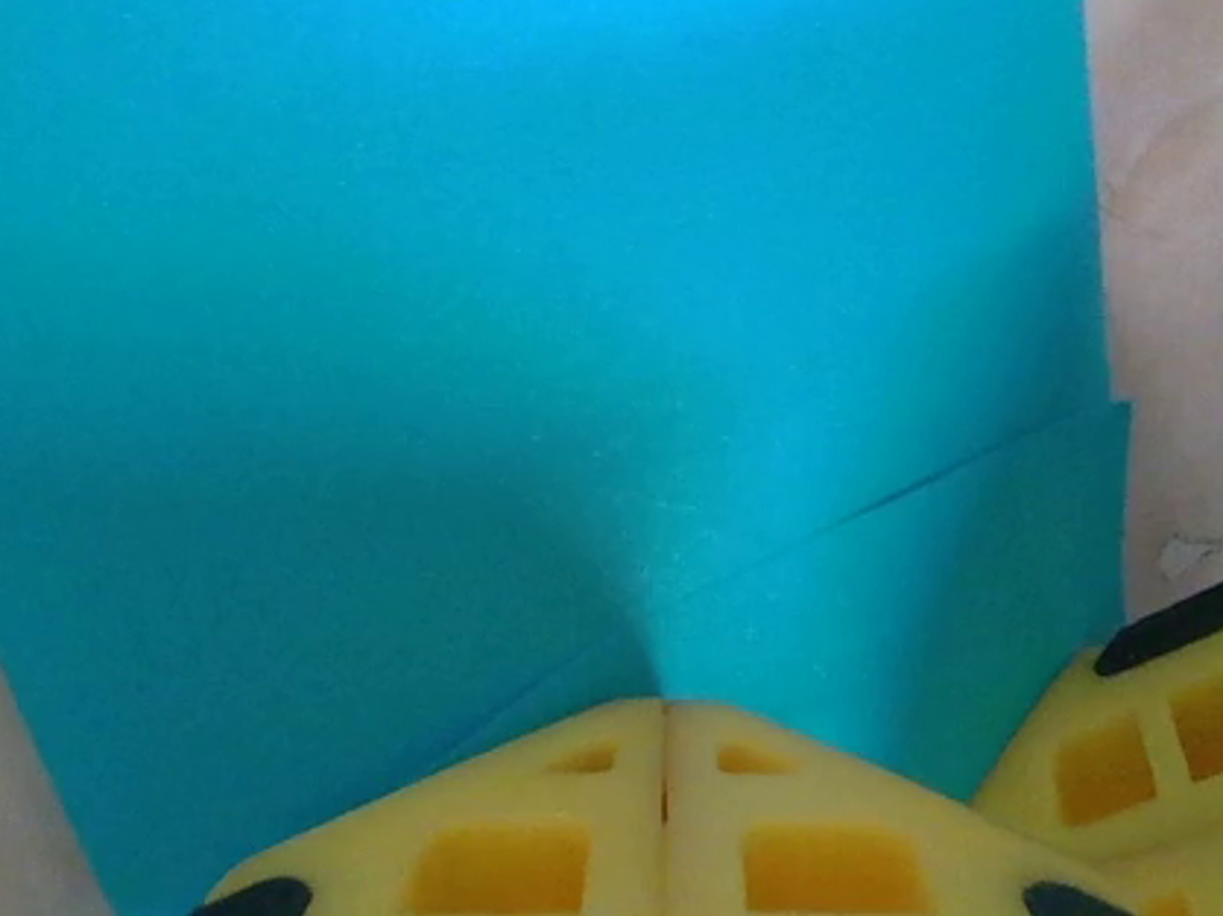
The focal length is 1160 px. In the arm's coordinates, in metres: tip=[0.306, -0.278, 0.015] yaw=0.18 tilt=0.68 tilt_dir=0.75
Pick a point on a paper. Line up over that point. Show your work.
Paper: pixel (472, 156)
Spot straight below the gripper: (646, 749)
Gap right in the picture ≈ -0.016 m
Gap up in the picture ≈ 0.048 m
Picture right, in the arm's axes = (cos(yaw), sin(yaw)) = (cos(0.18), sin(0.18)) = (0.984, 0.179)
Picture up, in the arm's axes = (-sin(yaw), cos(yaw)) = (-0.179, 0.984)
Move = gap right · picture right + gap up · picture up = -0.016 · (0.984, 0.179) + 0.048 · (-0.179, 0.984) = (-0.024, 0.044) m
New position = tip + move = (0.306, -0.278) + (-0.024, 0.044) = (0.282, -0.234) m
Length of the move = √((-0.024)² + 0.044²) = 0.050 m
Lined up already (within 0.02 m)? 0.050 ≥ 0.02, so no
